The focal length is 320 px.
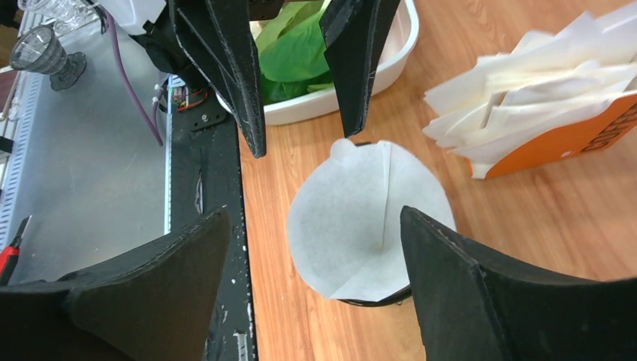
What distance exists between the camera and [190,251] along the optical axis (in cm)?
10.4

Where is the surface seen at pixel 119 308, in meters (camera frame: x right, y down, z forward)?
(-0.042, 0.028, 0.068)

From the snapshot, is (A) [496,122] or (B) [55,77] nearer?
(A) [496,122]

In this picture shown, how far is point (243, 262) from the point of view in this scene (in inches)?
16.74

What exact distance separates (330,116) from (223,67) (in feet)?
1.053

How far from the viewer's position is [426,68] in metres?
0.443

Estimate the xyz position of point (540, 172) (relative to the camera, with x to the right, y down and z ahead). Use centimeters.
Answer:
(25.1, -0.7, 35.6)

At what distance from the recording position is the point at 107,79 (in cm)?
64.5

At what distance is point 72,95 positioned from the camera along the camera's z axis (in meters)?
0.661

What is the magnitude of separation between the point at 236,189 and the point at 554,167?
1.296 feet

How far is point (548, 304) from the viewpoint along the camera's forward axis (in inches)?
2.12

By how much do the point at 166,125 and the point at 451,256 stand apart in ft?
1.825

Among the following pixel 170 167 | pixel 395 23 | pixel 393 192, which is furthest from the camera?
pixel 170 167

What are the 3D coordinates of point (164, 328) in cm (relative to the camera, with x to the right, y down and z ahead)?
(-4.1, 4.1, 8.8)

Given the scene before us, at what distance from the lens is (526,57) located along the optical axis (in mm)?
267

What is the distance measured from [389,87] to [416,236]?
0.363m

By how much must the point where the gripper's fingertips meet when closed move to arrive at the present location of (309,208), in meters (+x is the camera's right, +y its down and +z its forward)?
(0.002, 0.004, 0.082)

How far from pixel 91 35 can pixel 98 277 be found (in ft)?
2.818

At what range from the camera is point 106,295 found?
2.51 inches

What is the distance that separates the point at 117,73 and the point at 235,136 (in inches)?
13.41

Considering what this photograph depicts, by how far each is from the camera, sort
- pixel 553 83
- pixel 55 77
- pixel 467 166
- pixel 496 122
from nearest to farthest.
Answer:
1. pixel 553 83
2. pixel 496 122
3. pixel 467 166
4. pixel 55 77

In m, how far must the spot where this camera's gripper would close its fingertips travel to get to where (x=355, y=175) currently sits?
0.088

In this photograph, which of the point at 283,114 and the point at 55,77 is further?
the point at 55,77

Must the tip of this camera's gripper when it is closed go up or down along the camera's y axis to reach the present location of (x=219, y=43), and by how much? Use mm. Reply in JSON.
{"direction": "up", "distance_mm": 81}

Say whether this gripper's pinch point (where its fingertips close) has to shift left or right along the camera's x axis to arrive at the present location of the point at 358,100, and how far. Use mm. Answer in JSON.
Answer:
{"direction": "right", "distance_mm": 31}

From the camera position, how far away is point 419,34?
1.524ft
